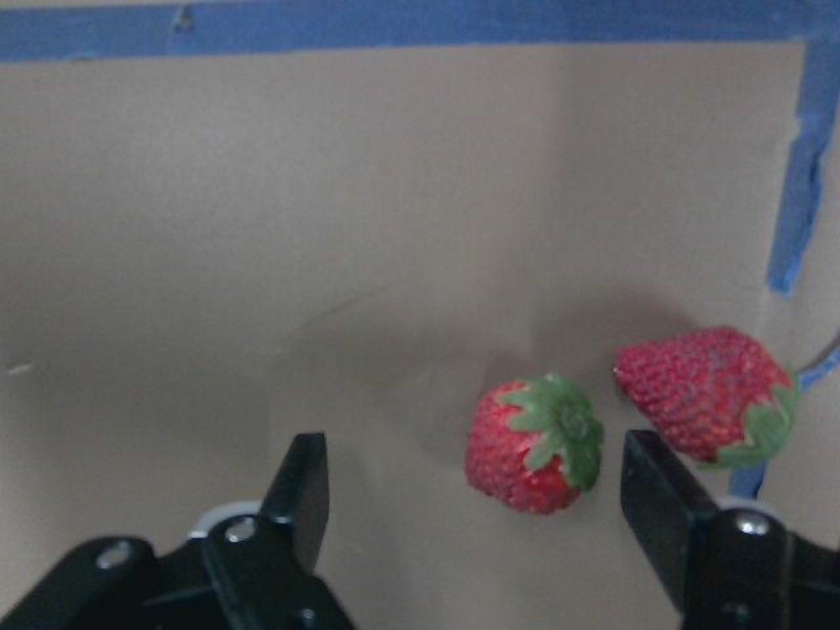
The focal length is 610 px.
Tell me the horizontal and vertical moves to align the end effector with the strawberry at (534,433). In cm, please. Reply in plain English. In the wrist camera view, aligning the jaws with the strawberry at (534,433) takes a move of 1.1 cm right and 1.9 cm up.
